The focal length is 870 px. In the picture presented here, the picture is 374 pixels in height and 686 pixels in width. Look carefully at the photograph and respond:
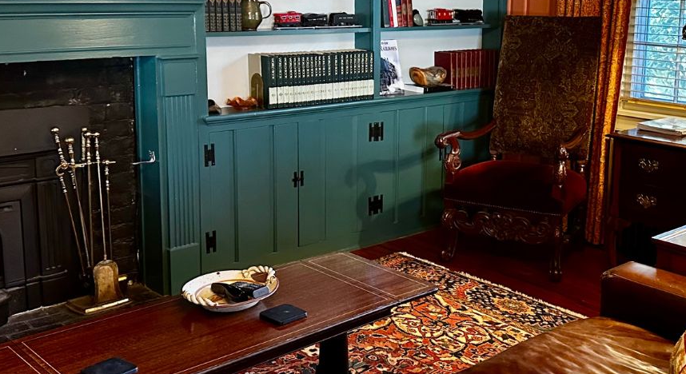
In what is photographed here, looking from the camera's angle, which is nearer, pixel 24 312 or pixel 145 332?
pixel 145 332

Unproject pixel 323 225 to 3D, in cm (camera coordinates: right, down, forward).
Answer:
(-10, 20, 463)

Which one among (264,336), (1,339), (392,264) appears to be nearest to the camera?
(264,336)

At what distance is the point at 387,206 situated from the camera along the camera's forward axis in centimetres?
488

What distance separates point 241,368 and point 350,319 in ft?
1.23

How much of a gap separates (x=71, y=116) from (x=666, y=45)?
3015 mm

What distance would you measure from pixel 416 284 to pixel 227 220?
1653 mm

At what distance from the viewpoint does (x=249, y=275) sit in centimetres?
286

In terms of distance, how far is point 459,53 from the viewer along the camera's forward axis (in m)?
5.05

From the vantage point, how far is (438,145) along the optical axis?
453 cm

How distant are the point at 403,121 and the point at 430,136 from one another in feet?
0.77

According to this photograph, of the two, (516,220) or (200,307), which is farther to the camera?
(516,220)

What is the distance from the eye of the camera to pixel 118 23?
12.1 ft

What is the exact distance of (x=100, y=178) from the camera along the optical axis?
3942mm

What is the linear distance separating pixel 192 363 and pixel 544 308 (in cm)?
203

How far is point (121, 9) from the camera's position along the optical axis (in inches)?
145

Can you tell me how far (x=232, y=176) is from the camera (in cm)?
423

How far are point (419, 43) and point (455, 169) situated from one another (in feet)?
3.43

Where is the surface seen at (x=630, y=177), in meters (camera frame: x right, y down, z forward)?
(1.38, -0.05, 4.06)

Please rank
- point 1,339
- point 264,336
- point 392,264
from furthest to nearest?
point 392,264
point 1,339
point 264,336

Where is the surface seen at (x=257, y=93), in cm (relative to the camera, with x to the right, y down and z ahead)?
(-42, -47, 438)

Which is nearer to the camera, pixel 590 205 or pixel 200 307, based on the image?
pixel 200 307

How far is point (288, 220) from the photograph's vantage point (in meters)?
4.49
